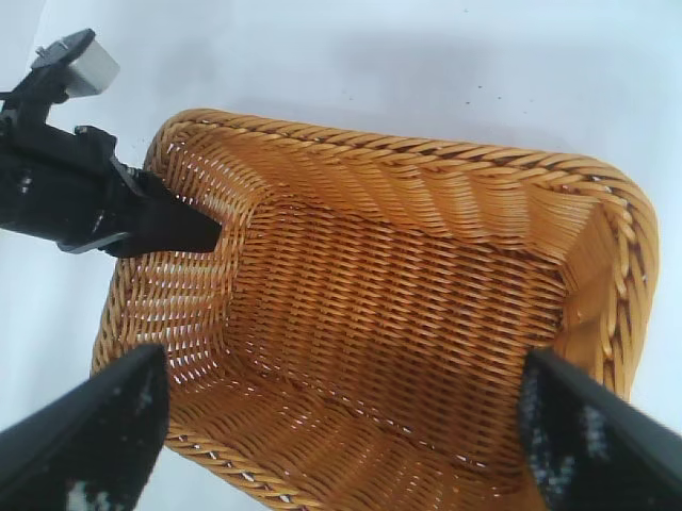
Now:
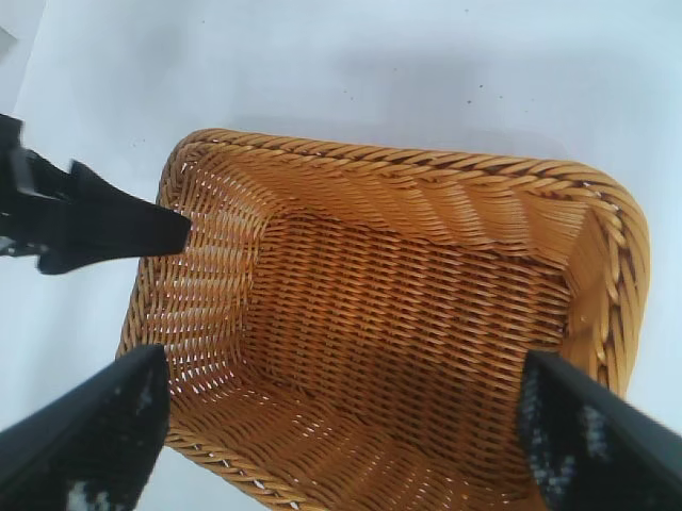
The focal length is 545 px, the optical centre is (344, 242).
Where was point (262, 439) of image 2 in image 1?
[249, 431]
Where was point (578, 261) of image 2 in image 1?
[577, 256]
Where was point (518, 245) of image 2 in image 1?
[515, 239]
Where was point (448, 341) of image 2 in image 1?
[440, 333]
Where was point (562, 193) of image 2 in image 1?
[571, 186]
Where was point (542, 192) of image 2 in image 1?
[551, 185]
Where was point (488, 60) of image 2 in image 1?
[487, 51]
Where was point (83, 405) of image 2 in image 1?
on the gripper
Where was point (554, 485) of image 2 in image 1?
on the gripper
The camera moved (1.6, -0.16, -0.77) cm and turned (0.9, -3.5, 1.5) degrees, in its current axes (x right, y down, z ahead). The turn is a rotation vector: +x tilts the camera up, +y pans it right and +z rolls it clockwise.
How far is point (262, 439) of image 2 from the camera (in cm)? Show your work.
In image 1: (249, 431)
Lens distortion: small
Corrected for the turn = (249, 431) rotated by (-0.9, 3.5, -1.5) degrees = (288, 441)
Parallax in x = 288 - 262 = 26 px
Pixels from centre = 288 - 344 = -56 px
Depth = (focal length × move right - pixels from centre × move ahead) / parallax = (545 × 1.6 - (-56) × (-0.77)) / 26 = (872 - 43.12) / 26 = 828.88 / 26 = 31.9 cm
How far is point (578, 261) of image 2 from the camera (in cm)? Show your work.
In image 1: (577, 256)
Lens distortion: small
Corrected for the turn = (577, 256) rotated by (-0.9, 3.5, -1.5) degrees = (618, 258)
Parallax in x = 618 - 578 = 40 px
Pixels from centre = 618 - 344 = 274 px
Depth = (focal length × move right - pixels from centre × move ahead) / parallax = (545 × 1.6 - 274 × (-0.77)) / 40 = (872 - (-210.98)) / 40 = 1082.98 / 40 = 27.1 cm
